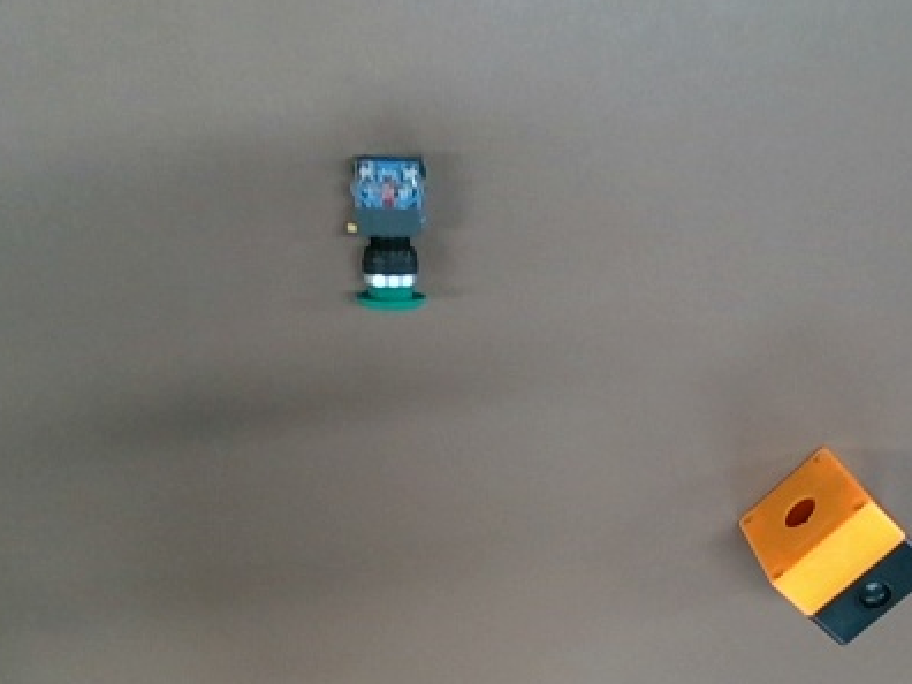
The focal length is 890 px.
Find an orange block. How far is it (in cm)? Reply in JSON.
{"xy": [816, 533], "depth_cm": 49.4}
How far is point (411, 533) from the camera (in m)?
0.55
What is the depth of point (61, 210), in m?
0.47
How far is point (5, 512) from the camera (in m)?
0.54
